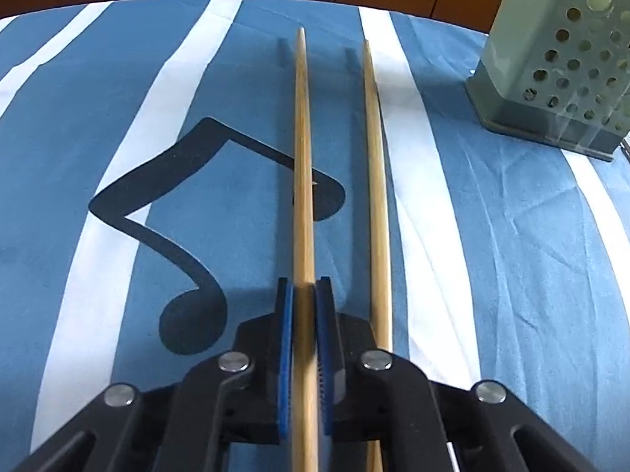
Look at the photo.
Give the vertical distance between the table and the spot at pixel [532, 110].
Its height is 2.1 cm.
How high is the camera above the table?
The camera is at 12.3 cm.
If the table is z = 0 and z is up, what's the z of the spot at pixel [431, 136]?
It's 0.0 cm up.
